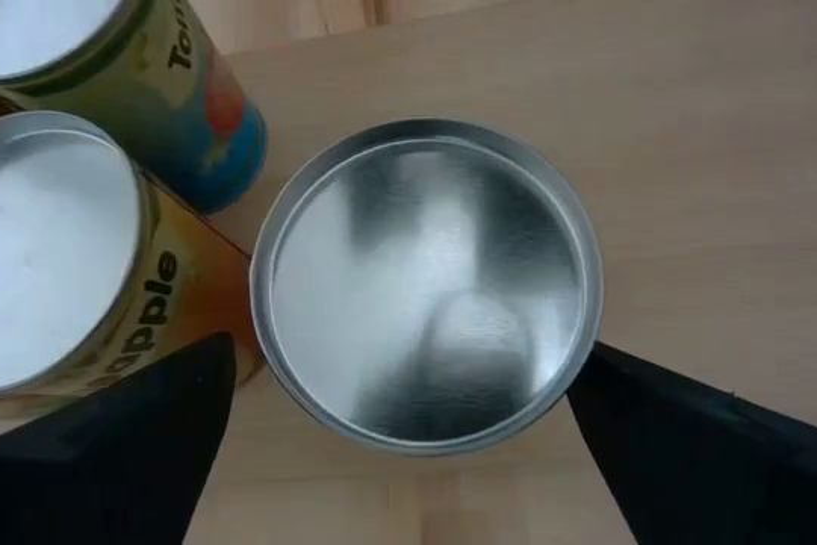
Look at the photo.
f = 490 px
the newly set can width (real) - 6.8 centimetres
